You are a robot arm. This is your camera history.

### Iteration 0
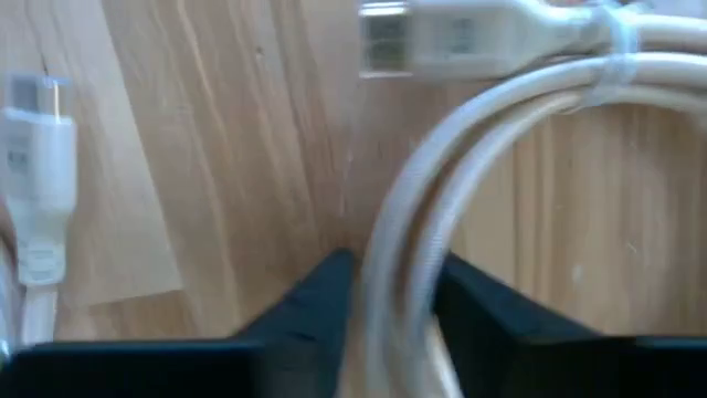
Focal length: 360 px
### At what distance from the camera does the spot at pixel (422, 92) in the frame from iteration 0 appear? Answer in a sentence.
The image puts the spot at pixel (422, 92) in the frame from iteration 0 at a depth of 94 millimeters.

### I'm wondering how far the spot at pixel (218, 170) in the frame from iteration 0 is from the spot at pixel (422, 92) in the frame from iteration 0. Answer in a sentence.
The direct distance between the spot at pixel (422, 92) in the frame from iteration 0 and the spot at pixel (218, 170) in the frame from iteration 0 works out to 60 millimeters.


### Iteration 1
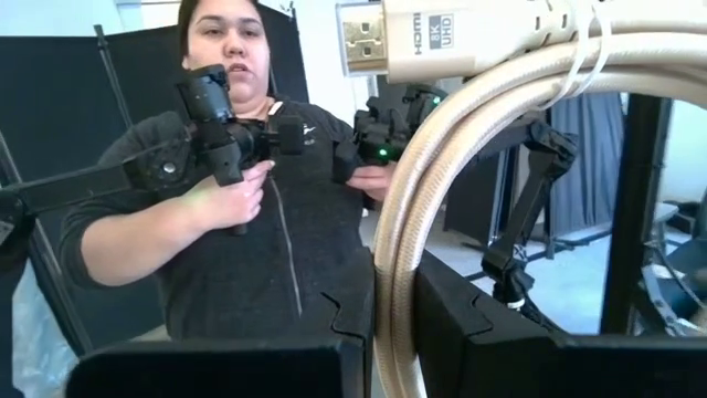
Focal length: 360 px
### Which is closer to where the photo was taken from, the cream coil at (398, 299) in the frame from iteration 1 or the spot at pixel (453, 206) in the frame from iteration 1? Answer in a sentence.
For the cream coil at (398, 299) in the frame from iteration 1 versus the spot at pixel (453, 206) in the frame from iteration 1, closer to the camera is the cream coil at (398, 299) in the frame from iteration 1.


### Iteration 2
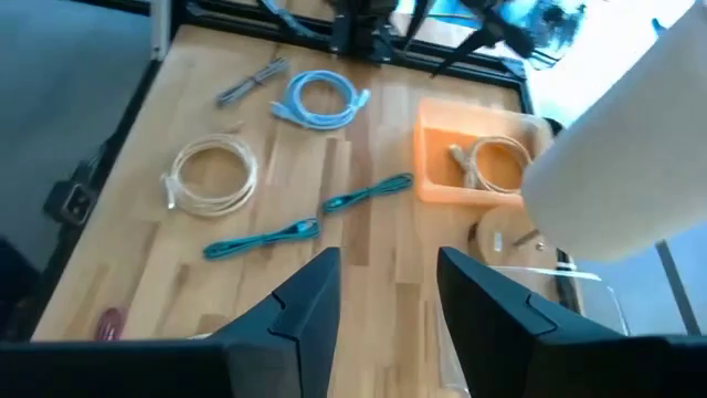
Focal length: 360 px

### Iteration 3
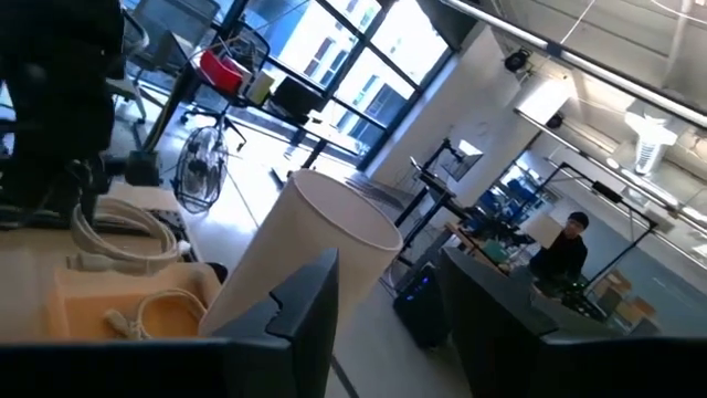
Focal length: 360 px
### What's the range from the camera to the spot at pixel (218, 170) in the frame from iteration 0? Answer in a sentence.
The spot at pixel (218, 170) in the frame from iteration 0 has a depth from the camera of 100 millimeters.

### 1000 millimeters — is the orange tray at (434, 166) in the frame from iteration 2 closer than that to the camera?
Yep.

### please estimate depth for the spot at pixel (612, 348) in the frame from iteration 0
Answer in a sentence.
The image puts the spot at pixel (612, 348) in the frame from iteration 0 at a depth of 37 millimeters.

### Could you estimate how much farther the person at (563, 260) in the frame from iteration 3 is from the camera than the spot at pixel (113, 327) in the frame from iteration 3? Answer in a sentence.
The depth of the person at (563, 260) in the frame from iteration 3 exceeds that of the spot at pixel (113, 327) in the frame from iteration 3 by 2334 millimeters.

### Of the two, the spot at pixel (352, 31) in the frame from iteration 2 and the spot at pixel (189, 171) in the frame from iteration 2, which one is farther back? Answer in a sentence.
In terms of distance to the camera, between the spot at pixel (352, 31) in the frame from iteration 2 and the spot at pixel (189, 171) in the frame from iteration 2 the larger belongs to the spot at pixel (352, 31) in the frame from iteration 2.

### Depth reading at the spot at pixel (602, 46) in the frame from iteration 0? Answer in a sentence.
From where the picture was taken, the spot at pixel (602, 46) in the frame from iteration 0 is about 80 millimeters away.

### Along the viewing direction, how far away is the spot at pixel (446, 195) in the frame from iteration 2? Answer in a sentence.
The camera depth at the spot at pixel (446, 195) in the frame from iteration 2 is 593 millimeters.

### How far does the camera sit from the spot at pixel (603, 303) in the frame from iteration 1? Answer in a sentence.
The spot at pixel (603, 303) in the frame from iteration 1 appears at a camera distance of 531 millimeters.

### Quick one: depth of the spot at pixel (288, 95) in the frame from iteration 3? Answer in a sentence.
The spot at pixel (288, 95) in the frame from iteration 3 sits 2806 millimeters from the camera.

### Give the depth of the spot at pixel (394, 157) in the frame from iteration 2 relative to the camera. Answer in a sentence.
From the lens, the spot at pixel (394, 157) in the frame from iteration 2 is about 658 millimeters away.

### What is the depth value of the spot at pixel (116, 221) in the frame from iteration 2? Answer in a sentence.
The distance from the camera to the spot at pixel (116, 221) in the frame from iteration 2 is 510 millimeters.

